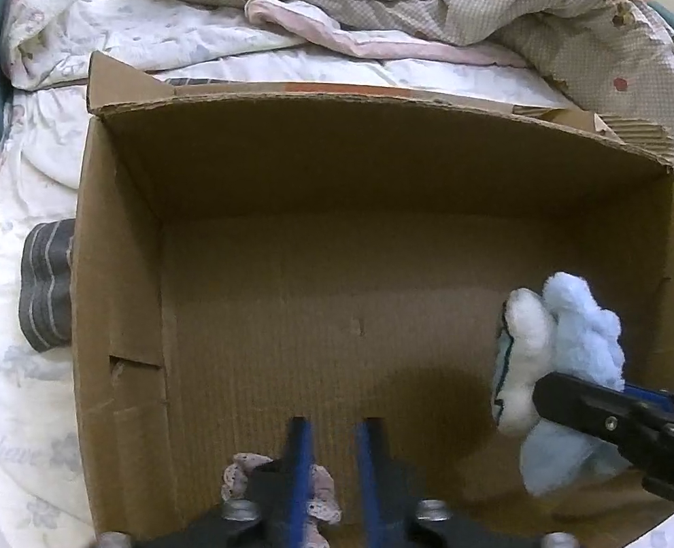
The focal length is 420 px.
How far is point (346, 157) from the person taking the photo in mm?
175

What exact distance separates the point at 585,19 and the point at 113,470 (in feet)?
2.456

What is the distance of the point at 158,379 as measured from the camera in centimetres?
18.6

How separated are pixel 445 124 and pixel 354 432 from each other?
0.156 m

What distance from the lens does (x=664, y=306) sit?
188mm

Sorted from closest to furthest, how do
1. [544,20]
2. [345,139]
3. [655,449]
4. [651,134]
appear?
[655,449], [345,139], [651,134], [544,20]

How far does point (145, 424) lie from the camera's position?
155mm

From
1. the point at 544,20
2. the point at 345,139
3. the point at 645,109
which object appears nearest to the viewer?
the point at 345,139

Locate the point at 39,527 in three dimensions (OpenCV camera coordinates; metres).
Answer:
(-0.169, 0.136, 0.158)

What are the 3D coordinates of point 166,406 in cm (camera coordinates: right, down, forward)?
(-8.7, 6.6, 19.4)

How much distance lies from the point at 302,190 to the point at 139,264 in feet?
0.279

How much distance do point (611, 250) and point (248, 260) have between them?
0.227m

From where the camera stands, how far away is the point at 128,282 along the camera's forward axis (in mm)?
153

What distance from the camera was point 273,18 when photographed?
0.486 m

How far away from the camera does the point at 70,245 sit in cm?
23.9

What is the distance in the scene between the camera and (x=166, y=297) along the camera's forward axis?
20.8cm

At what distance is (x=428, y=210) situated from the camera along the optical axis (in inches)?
9.58

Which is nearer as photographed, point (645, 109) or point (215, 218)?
point (215, 218)

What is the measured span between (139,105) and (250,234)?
0.111m

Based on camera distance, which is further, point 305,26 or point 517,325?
point 305,26

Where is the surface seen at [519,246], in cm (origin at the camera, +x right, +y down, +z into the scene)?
(12.0, -2.0, 25.7)

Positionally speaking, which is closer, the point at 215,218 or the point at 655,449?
the point at 655,449

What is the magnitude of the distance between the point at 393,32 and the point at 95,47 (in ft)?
1.362
